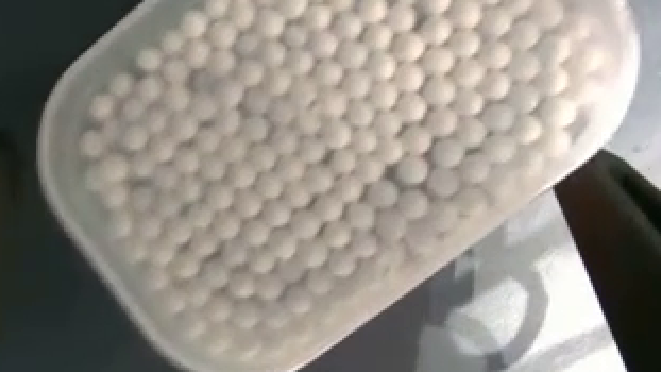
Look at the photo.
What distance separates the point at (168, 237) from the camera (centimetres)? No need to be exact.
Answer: 12
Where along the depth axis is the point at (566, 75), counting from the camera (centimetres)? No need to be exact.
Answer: 12
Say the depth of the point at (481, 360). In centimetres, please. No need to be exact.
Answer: 19
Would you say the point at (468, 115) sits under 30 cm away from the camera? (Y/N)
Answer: Y
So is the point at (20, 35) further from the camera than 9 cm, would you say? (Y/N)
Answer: Y
